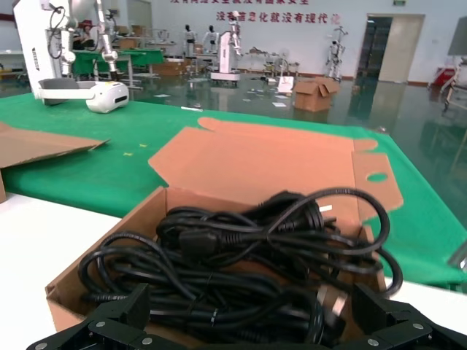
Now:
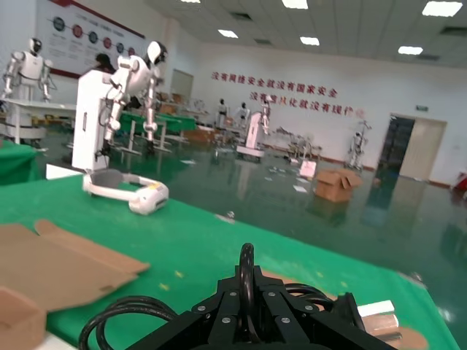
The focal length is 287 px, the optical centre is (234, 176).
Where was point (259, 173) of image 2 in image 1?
[237, 97]
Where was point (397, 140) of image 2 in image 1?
[375, 44]
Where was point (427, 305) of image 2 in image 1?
[389, 145]
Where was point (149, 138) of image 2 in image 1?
[112, 70]
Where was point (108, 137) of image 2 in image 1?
[66, 71]
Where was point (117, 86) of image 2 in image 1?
[58, 10]
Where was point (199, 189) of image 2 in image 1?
hidden
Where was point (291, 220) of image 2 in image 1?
hidden
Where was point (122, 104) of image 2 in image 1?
[72, 31]
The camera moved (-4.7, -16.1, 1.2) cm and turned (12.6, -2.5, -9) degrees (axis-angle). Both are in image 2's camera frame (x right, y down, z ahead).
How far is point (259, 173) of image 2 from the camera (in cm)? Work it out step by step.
In image 1: (237, 97)
Lens distortion: small
Without the rotation = (237, 97) rotated by (-12.6, 2.5, 9) degrees = (256, 164)
Shift in y = 164 - 173 = -9 px, too small to triangulate
Depth: about 492.4 cm
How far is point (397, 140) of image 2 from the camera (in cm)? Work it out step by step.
In image 1: (375, 44)
Lens distortion: small
Without the rotation = (375, 44) rotated by (-12.6, 2.5, 9) degrees = (395, 135)
Shift in y = 135 - 140 = -5 px, too small to triangulate
Depth: about 656.2 cm
